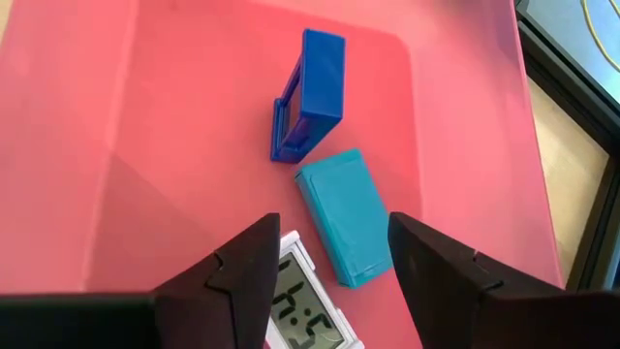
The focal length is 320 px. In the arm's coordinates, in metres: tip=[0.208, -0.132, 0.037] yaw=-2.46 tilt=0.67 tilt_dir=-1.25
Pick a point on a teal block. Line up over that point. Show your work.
Teal block: at (348, 215)
Going straight down, the gripper lands at: (299, 236)
Error right in the image: about 0.019 m
Error up in the image: about 0.009 m
Image right, in the arm's axes = (cos(yaw), sin(yaw)) = (cos(-2.46), sin(-2.46)) = (-0.777, -0.630)
Image up, in the arm's axes = (-sin(yaw), cos(yaw)) = (0.630, -0.777)
Move = error right * image right + error up * image up = 0.019 * (-0.777, -0.630) + 0.009 * (0.630, -0.777) = (-0.009, -0.019) m
Goal = tip + move = (0.208, -0.132) + (-0.009, -0.019) = (0.199, -0.151) m
Distance to move = sqrt((-0.009)^2 + (-0.019)^2) = 0.021 m
Lined up already (within 0.02 m)? 0.021 >= 0.02, so no
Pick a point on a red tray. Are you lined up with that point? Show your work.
Red tray: at (146, 145)
Going straight down, the gripper lands at: (299, 236)
Error right in the image: about -0.077 m
Error up in the image: about 0.040 m
Image right, in the arm's axes = (cos(yaw), sin(yaw)) = (cos(-2.46), sin(-2.46)) = (-0.777, -0.630)
Image up, in the arm's axes = (-sin(yaw), cos(yaw)) = (0.630, -0.777)
Move = error right * image right + error up * image up = -0.077 * (-0.777, -0.630) + 0.040 * (0.630, -0.777) = (0.085, 0.017) m
Goal = tip + move = (0.208, -0.132) + (0.085, 0.017) = (0.293, -0.115) m
Distance to move = sqrt(0.085^2 + 0.017^2) = 0.087 m
Lined up (within 0.02 m)? 0.087 >= 0.02, so no
